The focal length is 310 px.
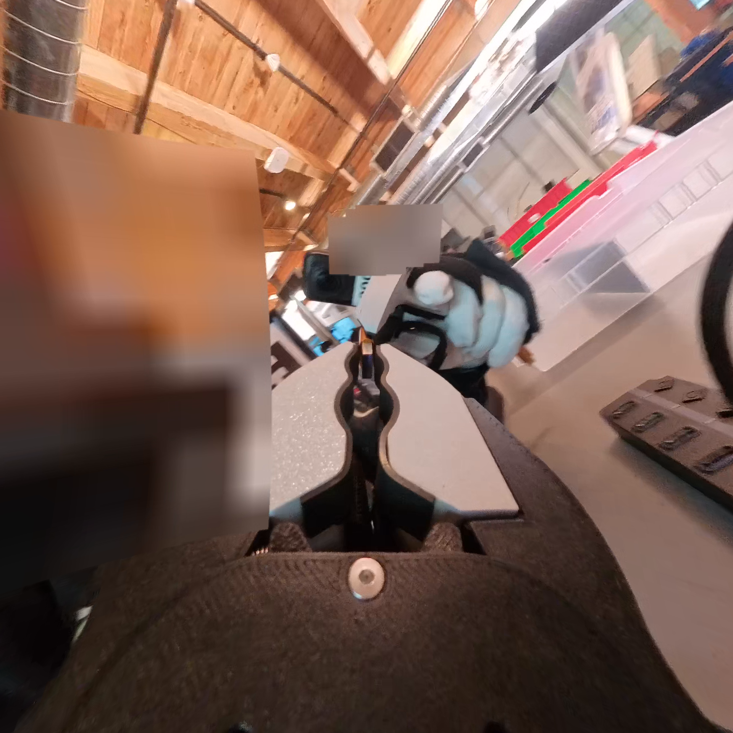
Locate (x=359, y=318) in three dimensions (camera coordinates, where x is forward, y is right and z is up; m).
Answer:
(0.146, -0.003, 0.023)

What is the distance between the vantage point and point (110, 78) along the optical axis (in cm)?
185.5

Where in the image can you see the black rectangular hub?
[675,432]

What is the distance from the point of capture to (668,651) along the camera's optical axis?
0.386 feet

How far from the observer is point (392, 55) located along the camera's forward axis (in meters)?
3.797

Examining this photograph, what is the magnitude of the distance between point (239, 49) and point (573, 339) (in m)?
3.592

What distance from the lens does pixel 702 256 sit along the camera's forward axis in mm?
318

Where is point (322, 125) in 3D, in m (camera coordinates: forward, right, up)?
(3.896, -0.554, 3.055)

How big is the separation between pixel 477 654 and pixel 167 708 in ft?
0.131

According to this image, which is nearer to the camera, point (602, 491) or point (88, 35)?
point (602, 491)

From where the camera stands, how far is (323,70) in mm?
3252

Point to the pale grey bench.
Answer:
(594, 516)

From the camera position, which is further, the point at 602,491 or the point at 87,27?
the point at 87,27

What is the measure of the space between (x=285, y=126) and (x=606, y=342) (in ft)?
14.230

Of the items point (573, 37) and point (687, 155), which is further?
point (573, 37)

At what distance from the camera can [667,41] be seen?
3562 millimetres

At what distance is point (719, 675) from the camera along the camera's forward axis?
10.5cm

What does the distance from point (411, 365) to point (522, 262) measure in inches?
20.27

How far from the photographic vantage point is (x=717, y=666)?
10.6 cm
